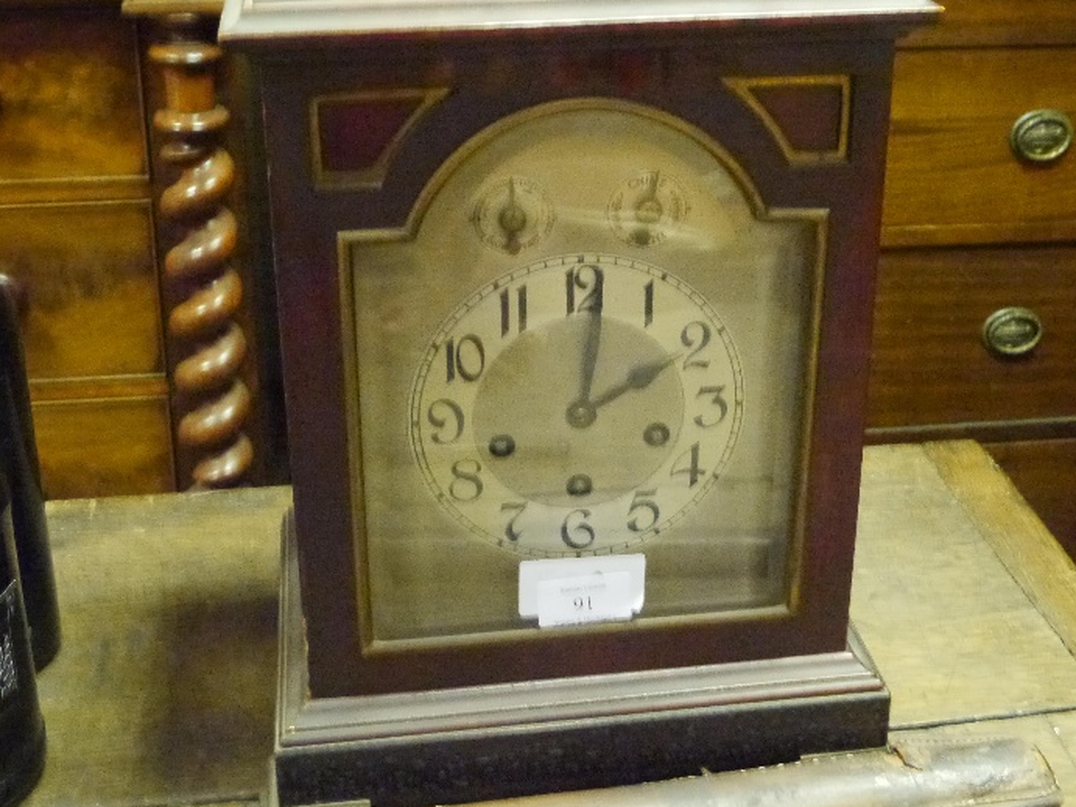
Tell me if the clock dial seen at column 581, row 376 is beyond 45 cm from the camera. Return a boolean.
true
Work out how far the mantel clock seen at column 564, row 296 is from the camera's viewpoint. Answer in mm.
It's 959 mm away.
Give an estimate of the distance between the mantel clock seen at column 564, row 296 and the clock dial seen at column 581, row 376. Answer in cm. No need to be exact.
They're about 4 cm apart.
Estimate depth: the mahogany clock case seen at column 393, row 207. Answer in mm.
923 mm from the camera.
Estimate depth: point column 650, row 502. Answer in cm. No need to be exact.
Point column 650, row 502 sits about 100 cm away.
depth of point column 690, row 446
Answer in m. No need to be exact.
It's roughly 0.99 m from the lens.
